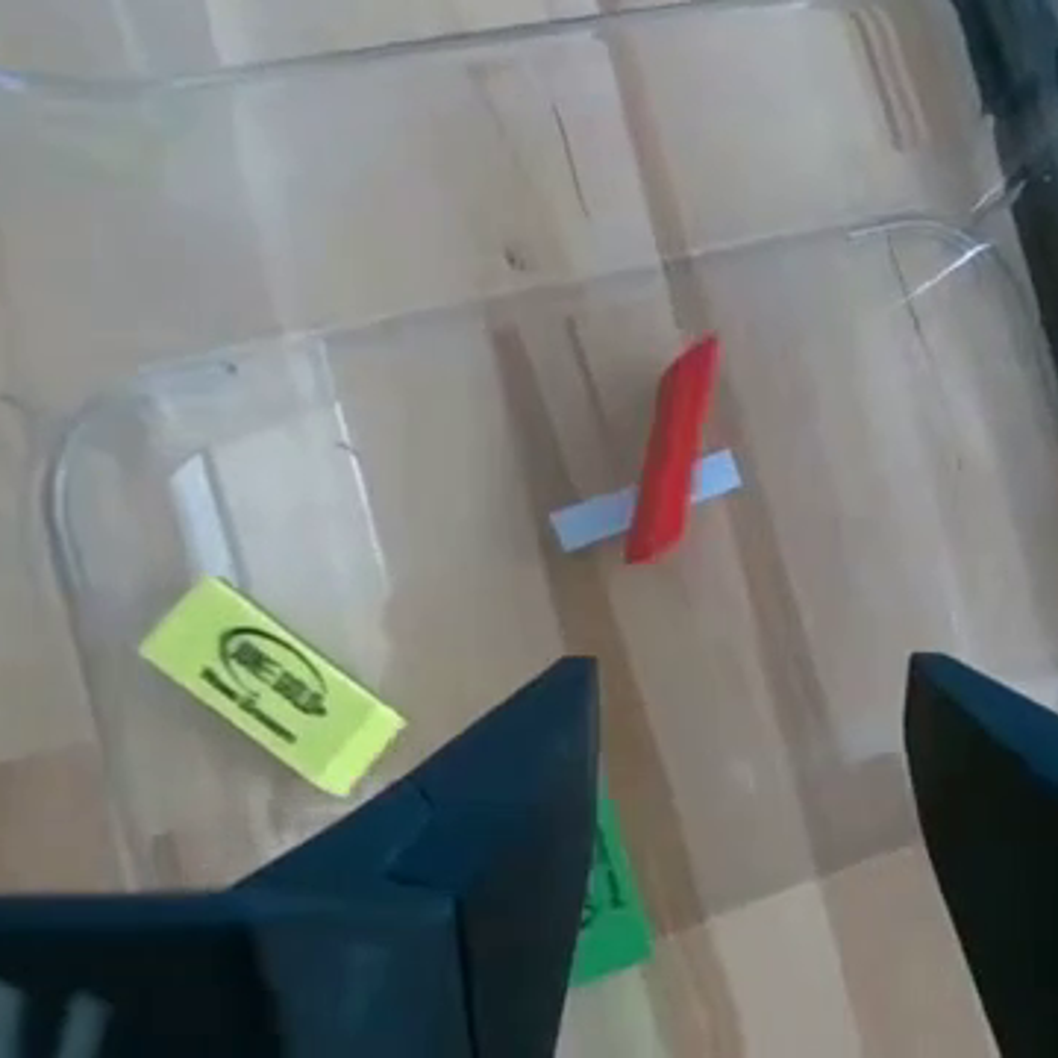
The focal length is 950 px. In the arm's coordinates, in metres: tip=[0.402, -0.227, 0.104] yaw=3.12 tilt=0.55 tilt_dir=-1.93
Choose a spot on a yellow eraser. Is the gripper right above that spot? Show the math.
Yellow eraser: pixel (268, 686)
Where the gripper would land: (624, 686)
Error right in the image ≈ -0.073 m
Error up in the image ≈ -0.001 m
Image right, in the arm's axes = (cos(yaw), sin(yaw)) = (cos(3.12), sin(3.12)) = (-1.000, 0.022)
Image up, in the arm's axes = (-sin(yaw), cos(yaw)) = (-0.022, -1.000)
Move = error right * image right + error up * image up = -0.073 * (-1.000, 0.022) + (-0.001) * (-0.022, -1.000) = (0.073, -0.001) m
Goal = tip + move = (0.402, -0.227) + (0.073, -0.001) = (0.475, -0.228) m
Length of the move = sqrt(0.073^2 + (-0.001)^2) = 0.073 m
Lined up (within 0.02 m)? 0.073 >= 0.02, so no
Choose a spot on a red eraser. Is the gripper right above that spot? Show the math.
Red eraser: pixel (671, 445)
Where the gripper would land: (624, 686)
Error right in the image ≈ 0.010 m
Error up in the image ≈ 0.054 m
Image right, in the arm's axes = (cos(yaw), sin(yaw)) = (cos(3.12), sin(3.12)) = (-1.000, 0.022)
Image up, in the arm's axes = (-sin(yaw), cos(yaw)) = (-0.022, -1.000)
Move = error right * image right + error up * image up = 0.010 * (-1.000, 0.022) + 0.054 * (-0.022, -1.000) = (-0.011, -0.054) m
Goal = tip + move = (0.402, -0.227) + (-0.011, -0.054) = (0.391, -0.281) m
Length of the move = sqrt((-0.011)^2 + (-0.054)^2) = 0.055 m
Lined up (within 0.02 m)? 0.055 >= 0.02, so no
